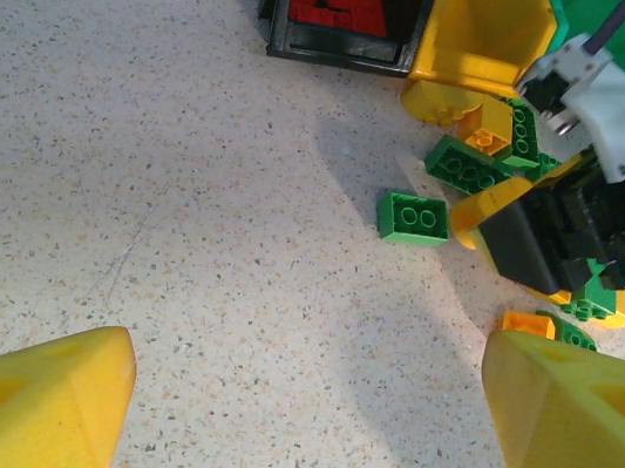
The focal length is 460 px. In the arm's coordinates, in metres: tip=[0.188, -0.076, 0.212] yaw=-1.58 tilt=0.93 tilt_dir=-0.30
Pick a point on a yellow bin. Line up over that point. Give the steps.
Yellow bin: at (490, 27)
Spot straight below the gripper: (184, 369)
Gap right in the picture ≈ 0.258 m
Gap up in the picture ≈ 0.317 m
Picture right, in the arm's axes = (cos(yaw), sin(yaw)) = (cos(-1.58), sin(-1.58)) = (-0.009, -1.000)
Picture up, in the arm's axes = (-sin(yaw), cos(yaw)) = (1.000, -0.009)
Move = gap right * picture right + gap up * picture up = 0.258 * (-0.009, -1.000) + 0.317 * (1.000, -0.009) = (0.315, -0.261) m
Target = tip + move = (0.188, -0.076) + (0.315, -0.261) = (0.503, -0.337) m
Distance to move = sqrt(0.315^2 + (-0.261)^2) = 0.409 m
Lined up before moving (within 0.02 m)? 0.409 >= 0.02, so no
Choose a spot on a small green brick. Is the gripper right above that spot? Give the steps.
Small green brick: at (409, 218)
Spot straight below the gripper: (184, 369)
Gap right in the picture ≈ 0.151 m
Gap up in the picture ≈ 0.107 m
Picture right, in the arm's axes = (cos(yaw), sin(yaw)) = (cos(-1.58), sin(-1.58)) = (-0.009, -1.000)
Picture up, in the arm's axes = (-sin(yaw), cos(yaw)) = (1.000, -0.009)
Move = gap right * picture right + gap up * picture up = 0.151 * (-0.009, -1.000) + 0.107 * (1.000, -0.009) = (0.106, -0.152) m
Target = tip + move = (0.188, -0.076) + (0.106, -0.152) = (0.294, -0.228) m
Distance to move = sqrt(0.106^2 + (-0.152)^2) = 0.185 m
Lined up (within 0.02 m)? 0.185 >= 0.02, so no
